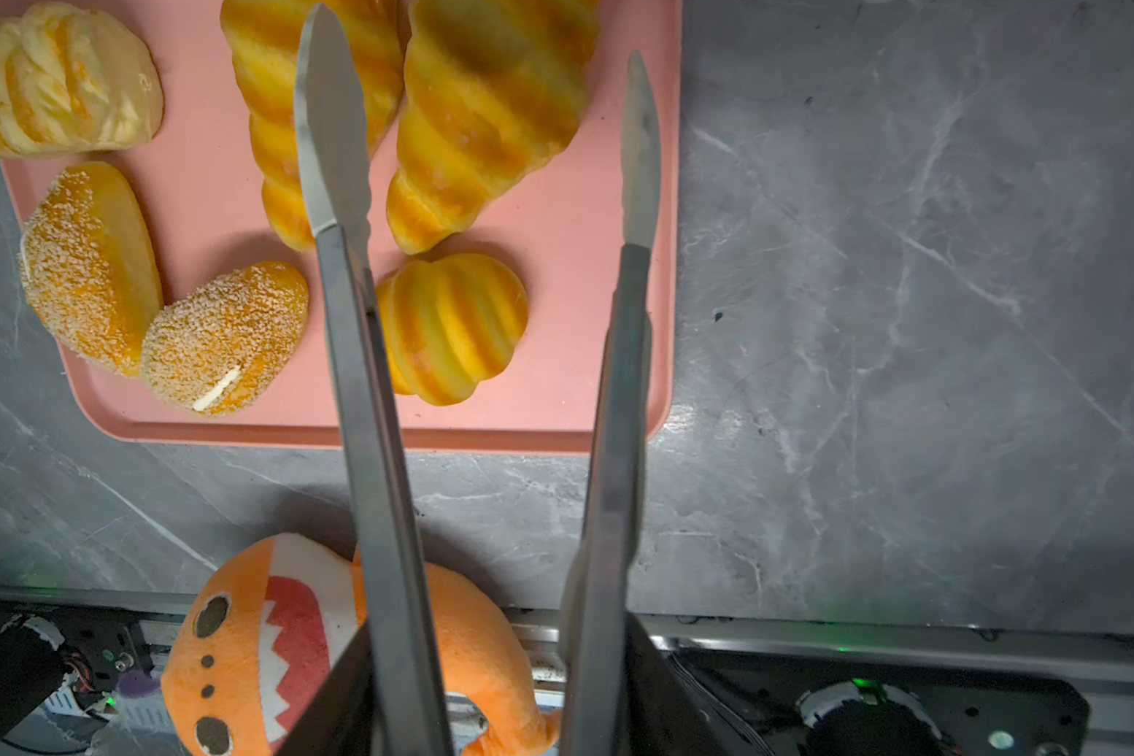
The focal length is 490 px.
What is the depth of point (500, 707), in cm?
27.5
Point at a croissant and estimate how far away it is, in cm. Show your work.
Position in the image: (501, 44)
Opposite edges: (405, 81), (586, 102)
Size in pixels = √((586 − 405)² + (102 − 81)²) = 182 px
Actual size ≈ 7.5 cm
Depth = focal length × actual size / size in pixels = 490 × 7.5 / 182 = 20.2 cm
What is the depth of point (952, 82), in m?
0.199
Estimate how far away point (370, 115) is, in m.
0.221
